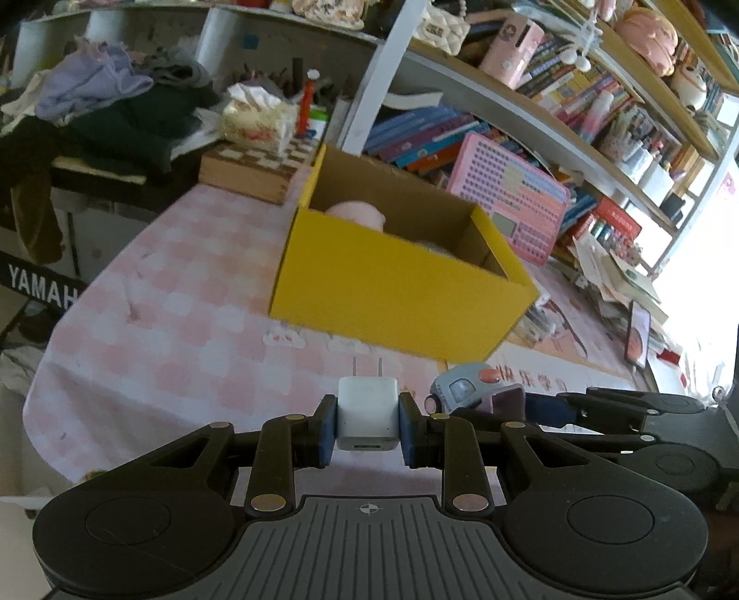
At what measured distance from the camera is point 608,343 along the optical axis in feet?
2.095

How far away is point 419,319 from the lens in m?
0.330

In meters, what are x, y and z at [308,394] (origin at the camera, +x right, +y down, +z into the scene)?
(-0.051, 0.062, 0.276)

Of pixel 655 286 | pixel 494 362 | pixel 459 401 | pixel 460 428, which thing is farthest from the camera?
pixel 655 286

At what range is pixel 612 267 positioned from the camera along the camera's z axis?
70.8 centimetres

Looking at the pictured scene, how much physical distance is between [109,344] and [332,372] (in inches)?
7.86

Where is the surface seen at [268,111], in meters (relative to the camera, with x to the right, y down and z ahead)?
(-0.166, -0.337, 0.471)

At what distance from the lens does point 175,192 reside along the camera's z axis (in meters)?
0.418

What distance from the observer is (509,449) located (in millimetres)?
82

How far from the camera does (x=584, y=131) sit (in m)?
0.623

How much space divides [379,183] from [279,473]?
43.4 centimetres

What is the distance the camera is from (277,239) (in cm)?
42.0

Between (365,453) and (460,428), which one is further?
(365,453)

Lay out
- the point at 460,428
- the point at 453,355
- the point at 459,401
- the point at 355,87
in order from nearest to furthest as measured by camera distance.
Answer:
1. the point at 460,428
2. the point at 459,401
3. the point at 453,355
4. the point at 355,87

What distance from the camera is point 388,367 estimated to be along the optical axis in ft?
1.097

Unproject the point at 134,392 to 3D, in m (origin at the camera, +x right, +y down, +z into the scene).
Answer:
(-0.176, 0.054, 0.210)

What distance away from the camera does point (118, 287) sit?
10.50 inches

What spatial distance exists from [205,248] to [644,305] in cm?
91.5

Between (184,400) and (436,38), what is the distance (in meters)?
0.714

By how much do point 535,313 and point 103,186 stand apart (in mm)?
694

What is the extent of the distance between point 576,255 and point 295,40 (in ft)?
3.075

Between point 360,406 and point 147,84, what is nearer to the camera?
point 360,406

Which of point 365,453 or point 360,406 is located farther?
point 365,453
